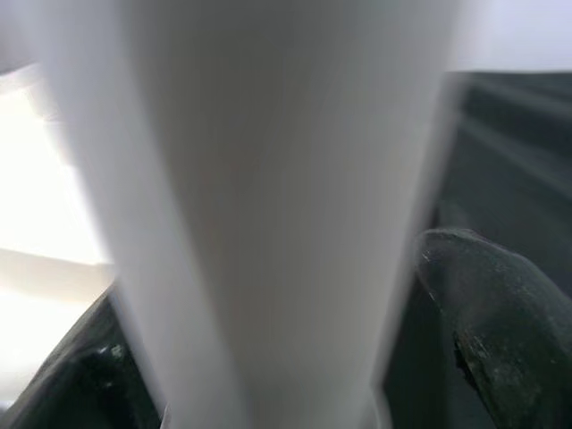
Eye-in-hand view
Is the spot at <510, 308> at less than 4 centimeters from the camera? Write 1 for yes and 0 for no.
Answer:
0
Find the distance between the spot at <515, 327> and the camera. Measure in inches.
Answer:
2.6 inches
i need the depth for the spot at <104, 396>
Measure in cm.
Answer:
6.2 centimeters
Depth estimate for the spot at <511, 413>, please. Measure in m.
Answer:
0.061 meters
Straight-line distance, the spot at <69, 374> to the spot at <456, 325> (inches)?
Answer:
2.8 inches
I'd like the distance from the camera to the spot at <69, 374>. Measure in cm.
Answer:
6.0 centimeters
